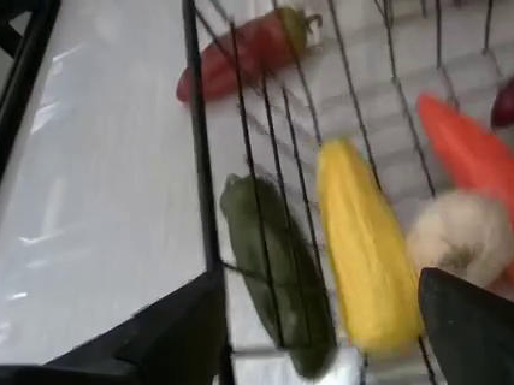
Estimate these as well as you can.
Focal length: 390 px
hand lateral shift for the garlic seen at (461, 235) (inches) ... right: 2.5
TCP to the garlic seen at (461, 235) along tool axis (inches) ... 2.3
